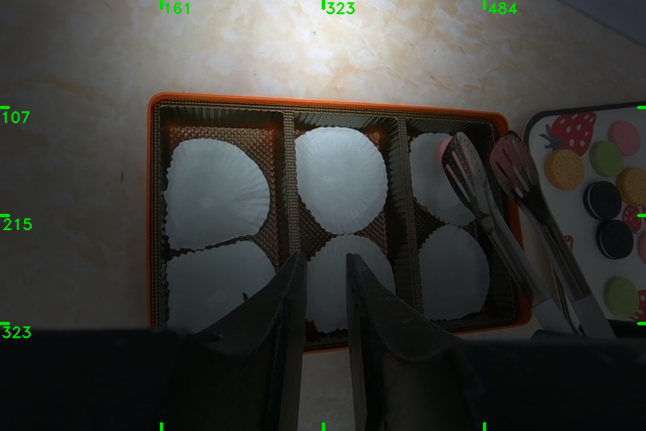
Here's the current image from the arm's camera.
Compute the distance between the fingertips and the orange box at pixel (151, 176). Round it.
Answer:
19 cm
